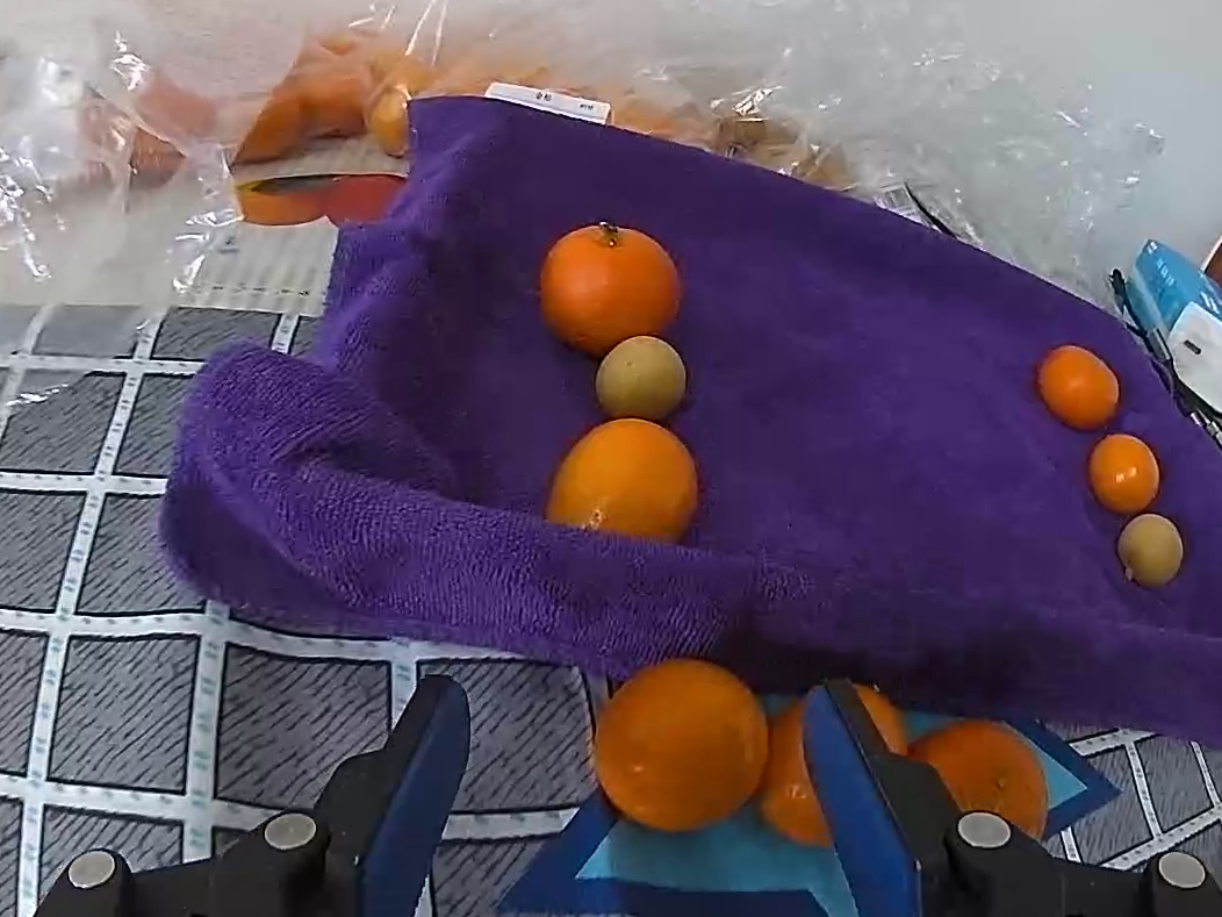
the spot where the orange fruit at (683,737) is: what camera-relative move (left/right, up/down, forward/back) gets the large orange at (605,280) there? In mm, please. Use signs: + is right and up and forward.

[17, -105, -66]

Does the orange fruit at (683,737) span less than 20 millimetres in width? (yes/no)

no

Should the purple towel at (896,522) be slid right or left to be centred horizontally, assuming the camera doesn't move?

left

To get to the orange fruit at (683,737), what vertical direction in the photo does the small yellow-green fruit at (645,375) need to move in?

down

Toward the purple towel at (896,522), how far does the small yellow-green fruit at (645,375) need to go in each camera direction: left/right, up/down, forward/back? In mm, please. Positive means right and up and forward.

[76, -40, 16]

